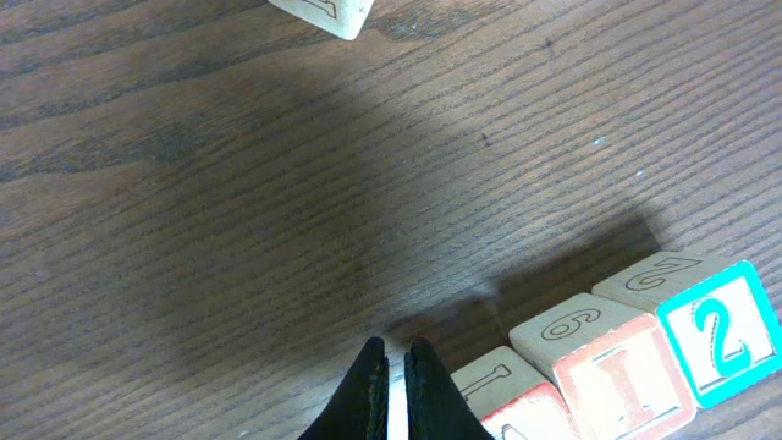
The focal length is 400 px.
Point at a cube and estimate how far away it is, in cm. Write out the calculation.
Position in the image: (593, 341)
Edges: (563, 395), (666, 341)
Span in pixels = √((666 - 563)² + (395 - 341)²) = 116 px
Real span ≈ 3.0 cm
Distance from the camera = focal length × real span / span in pixels = 400 × 3.0 / 116 = 10.3 cm
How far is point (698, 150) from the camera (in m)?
0.13
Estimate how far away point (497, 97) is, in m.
0.13
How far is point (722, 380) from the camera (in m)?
0.10
